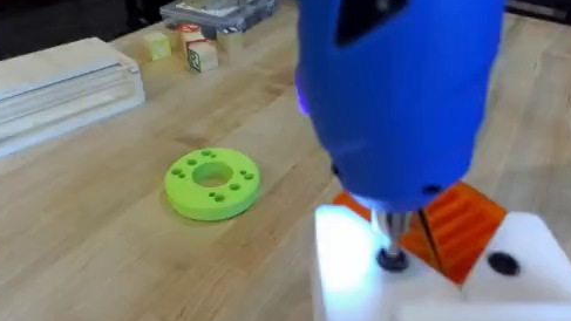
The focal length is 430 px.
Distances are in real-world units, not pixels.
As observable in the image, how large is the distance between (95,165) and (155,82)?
0.593 feet

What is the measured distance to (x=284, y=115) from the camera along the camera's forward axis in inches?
20.75

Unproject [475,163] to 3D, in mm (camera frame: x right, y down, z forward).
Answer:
(209, 3, 464)

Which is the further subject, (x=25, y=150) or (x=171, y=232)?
(x=25, y=150)

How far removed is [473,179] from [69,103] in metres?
0.46

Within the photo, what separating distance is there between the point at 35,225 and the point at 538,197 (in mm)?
473

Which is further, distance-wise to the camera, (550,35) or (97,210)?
(550,35)

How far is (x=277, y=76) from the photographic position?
607 mm

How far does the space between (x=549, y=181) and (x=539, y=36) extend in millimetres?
434

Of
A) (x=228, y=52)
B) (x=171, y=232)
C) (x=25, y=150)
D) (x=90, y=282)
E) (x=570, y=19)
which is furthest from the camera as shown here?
(x=570, y=19)

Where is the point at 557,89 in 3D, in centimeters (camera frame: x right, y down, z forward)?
(39.0, -10.2, 59.7)

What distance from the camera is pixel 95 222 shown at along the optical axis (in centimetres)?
38.4

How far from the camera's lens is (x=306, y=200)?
0.41 meters

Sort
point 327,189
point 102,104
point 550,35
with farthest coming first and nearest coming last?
point 550,35, point 102,104, point 327,189

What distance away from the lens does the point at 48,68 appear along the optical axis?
0.50m

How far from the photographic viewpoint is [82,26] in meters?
2.90

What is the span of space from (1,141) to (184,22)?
352 millimetres

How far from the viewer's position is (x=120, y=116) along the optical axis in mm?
517

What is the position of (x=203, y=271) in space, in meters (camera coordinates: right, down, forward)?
(-0.065, 0.089, 0.345)

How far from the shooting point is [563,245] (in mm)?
372

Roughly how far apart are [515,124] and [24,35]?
3.06 metres

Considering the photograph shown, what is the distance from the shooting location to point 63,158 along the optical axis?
0.45m

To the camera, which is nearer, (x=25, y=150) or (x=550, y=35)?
(x=25, y=150)
